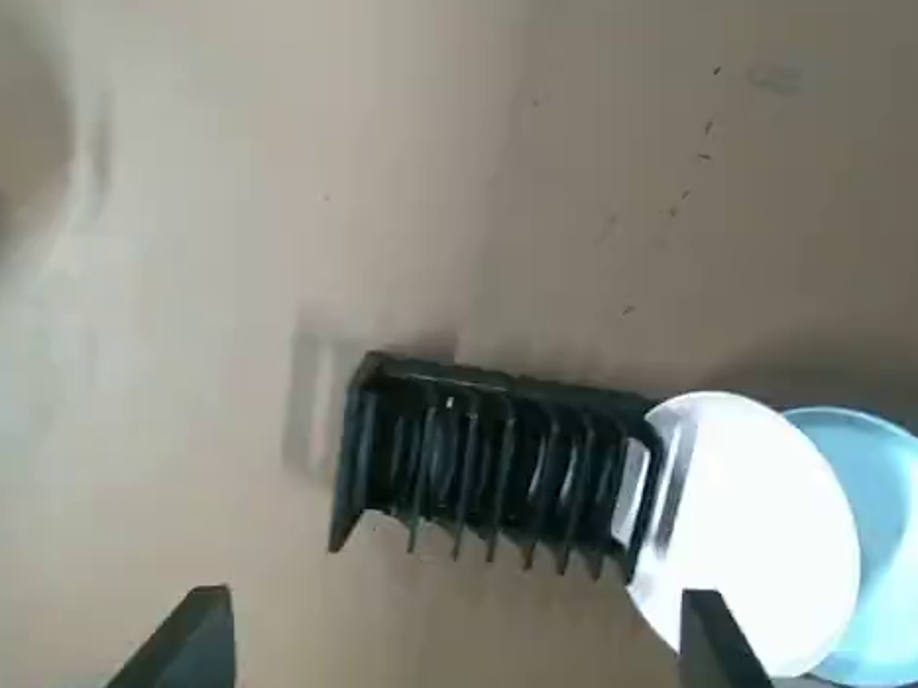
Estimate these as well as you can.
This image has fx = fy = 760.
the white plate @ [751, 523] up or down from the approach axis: down
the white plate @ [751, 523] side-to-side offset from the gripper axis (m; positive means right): 0.17
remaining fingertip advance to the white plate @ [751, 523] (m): 0.34
